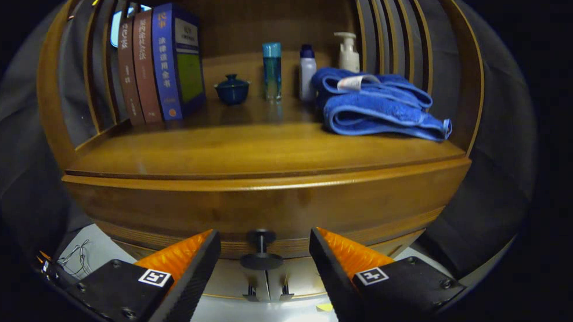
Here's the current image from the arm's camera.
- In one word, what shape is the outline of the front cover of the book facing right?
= Rectangular
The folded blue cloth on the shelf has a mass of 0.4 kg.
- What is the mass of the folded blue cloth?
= The folded blue cloth has a mass of 0.4 kg.
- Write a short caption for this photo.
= A robot gripper faces a wooden shelf holding books, a small lidded pot, bottles and a blue cloth.
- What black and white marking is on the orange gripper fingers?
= A square code-like marker
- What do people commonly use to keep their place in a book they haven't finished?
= A bookmark
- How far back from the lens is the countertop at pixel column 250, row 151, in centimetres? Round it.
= 17
